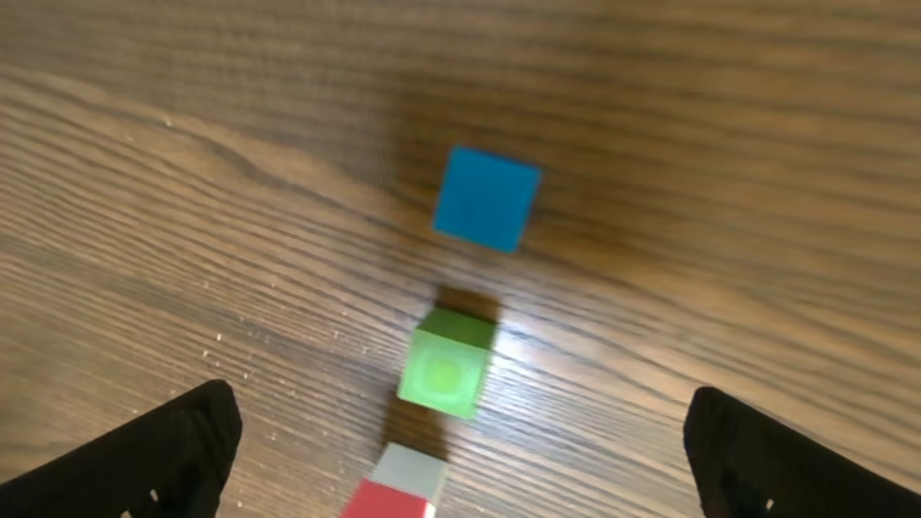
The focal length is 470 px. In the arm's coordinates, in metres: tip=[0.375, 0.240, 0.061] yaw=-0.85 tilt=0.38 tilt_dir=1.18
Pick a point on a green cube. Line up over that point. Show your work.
Green cube: pixel (448, 364)
Where the gripper would land: (499, 315)
Offset right in the image ≈ -0.013 m
Offset up in the image ≈ -0.011 m
Image right, in the arm's axes = (cos(yaw), sin(yaw)) = (cos(-0.85), sin(-0.85)) = (0.660, -0.751)
Image up, in the arm's axes = (-sin(yaw), cos(yaw)) = (0.751, 0.660)
Move = offset right × image right + offset up × image up = -0.013 × (0.660, -0.751) + (-0.011) × (0.751, 0.660) = (-0.017, 0.003) m
New position = tip + move = (0.375, 0.240) + (-0.017, 0.003) = (0.358, 0.243) m
Distance to move = √((-0.017)² + 0.003²) = 0.017 m
Lined up before moving (within 0.02 m)? 0.017 < 0.02, so yes
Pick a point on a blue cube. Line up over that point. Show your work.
Blue cube: pixel (490, 200)
Where the gripper would land: (499, 315)
Offset right in the image ≈ -0.002 m
Offset up in the image ≈ 0.043 m
Image right, in the arm's axes = (cos(yaw), sin(yaw)) = (cos(-0.85), sin(-0.85)) = (0.660, -0.751)
Image up, in the arm's axes = (-sin(yaw), cos(yaw)) = (0.751, 0.660)
Move = offset right × image right + offset up × image up = -0.002 × (0.660, -0.751) + 0.043 × (0.751, 0.660) = (0.031, 0.030) m
New position = tip + move = (0.375, 0.240) + (0.031, 0.030) = (0.406, 0.270) m
Distance to move = √(0.031² + 0.030²) = 0.043 m
Lined up before moving (within 0.02 m)? 0.043 ≥ 0.02, so no
